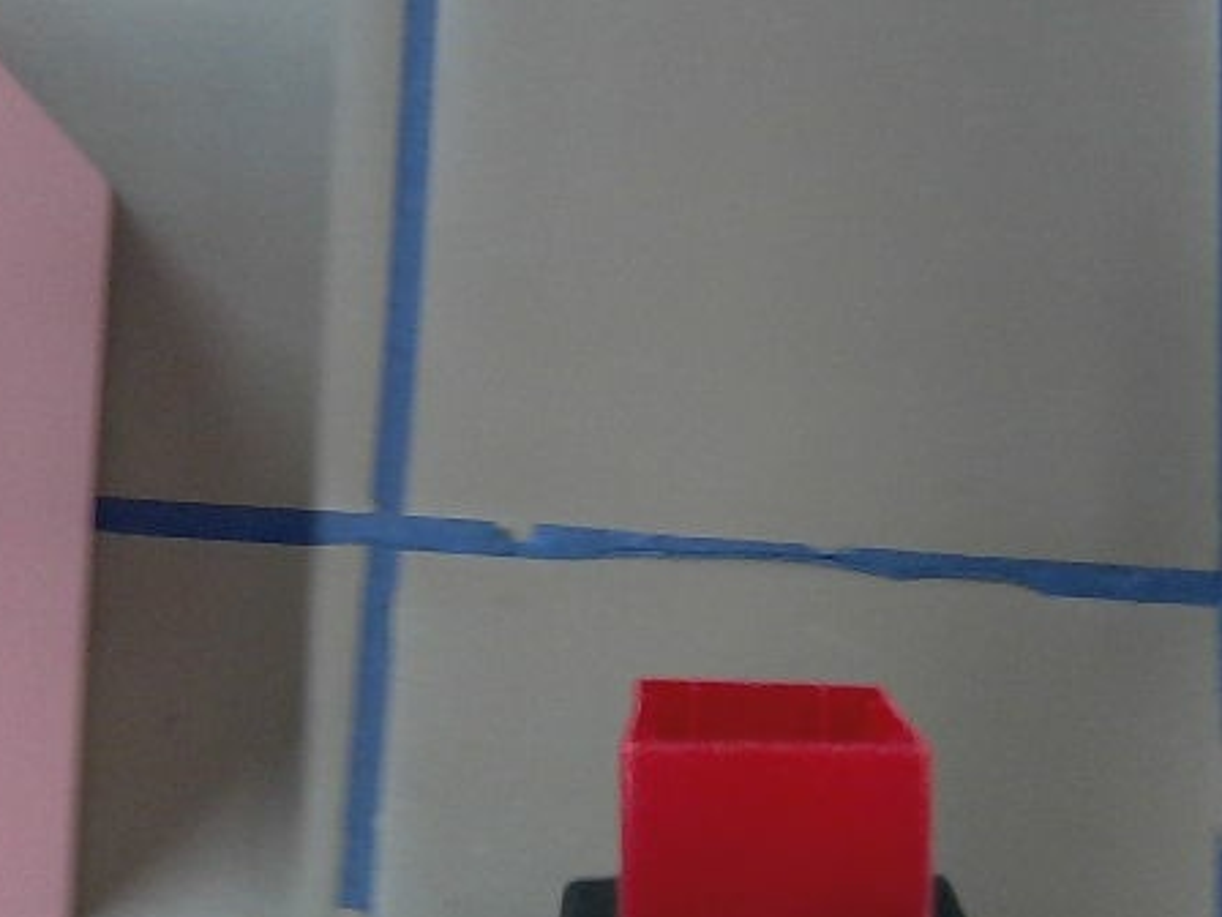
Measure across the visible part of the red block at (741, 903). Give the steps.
Physical size: about 3.2 cm
Edge pixels: (620, 901), (928, 908)
Size in the image = sqrt((928 - 620)^2 + (908 - 901)^2) = 308 px
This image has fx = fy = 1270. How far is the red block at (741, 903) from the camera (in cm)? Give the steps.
Distance = focal length * physical size / size in the image = 1270 * 3.2 / 308 = 13.2 cm
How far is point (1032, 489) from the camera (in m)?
0.35
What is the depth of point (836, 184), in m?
0.36
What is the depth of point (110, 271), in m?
0.36
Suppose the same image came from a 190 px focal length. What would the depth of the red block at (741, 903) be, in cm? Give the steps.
Distance = focal length * physical size / size in the image = 190 * 3.2 / 308 = 2.0 cm
